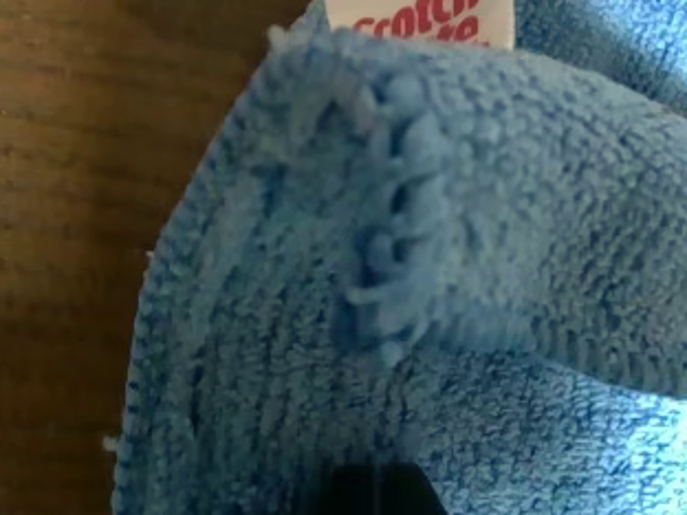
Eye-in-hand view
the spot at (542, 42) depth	4 inches
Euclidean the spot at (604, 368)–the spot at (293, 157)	2 inches
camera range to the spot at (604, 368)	4 inches
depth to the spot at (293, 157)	3 inches
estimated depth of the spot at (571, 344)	4 inches
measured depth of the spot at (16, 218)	3 inches
